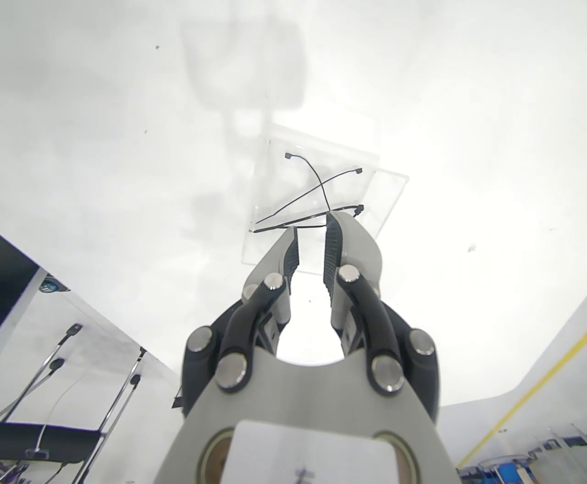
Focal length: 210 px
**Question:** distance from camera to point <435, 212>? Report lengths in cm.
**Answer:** 19.1 centimetres

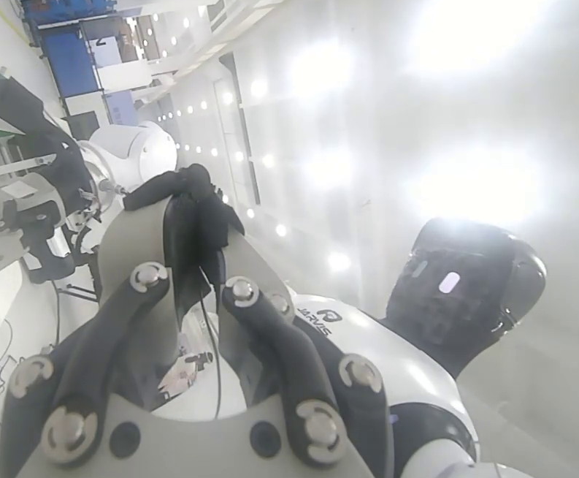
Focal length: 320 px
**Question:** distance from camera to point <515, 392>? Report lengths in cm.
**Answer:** 368.2 centimetres

